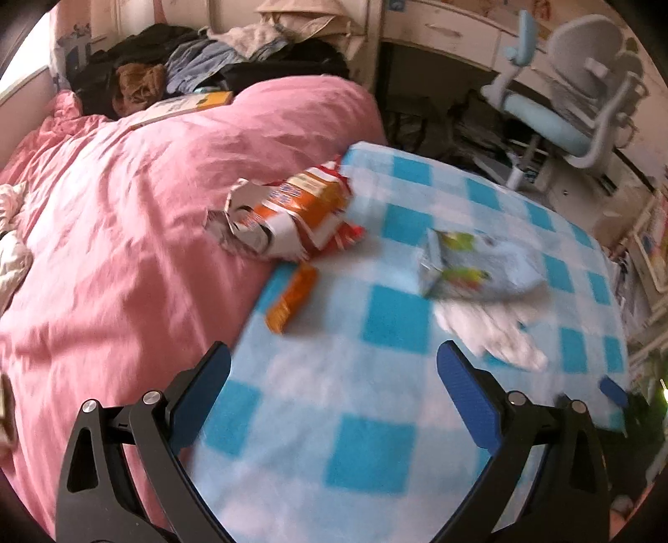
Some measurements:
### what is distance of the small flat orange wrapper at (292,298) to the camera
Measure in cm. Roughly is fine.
around 19 cm

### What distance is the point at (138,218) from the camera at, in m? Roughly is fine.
around 0.18 m

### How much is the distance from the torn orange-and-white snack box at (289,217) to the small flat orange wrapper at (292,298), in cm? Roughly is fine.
around 6 cm

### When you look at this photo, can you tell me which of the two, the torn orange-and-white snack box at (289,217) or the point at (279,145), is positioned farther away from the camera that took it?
the point at (279,145)

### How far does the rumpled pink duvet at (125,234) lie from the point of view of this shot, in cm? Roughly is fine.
around 18 cm

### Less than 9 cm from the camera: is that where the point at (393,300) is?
no

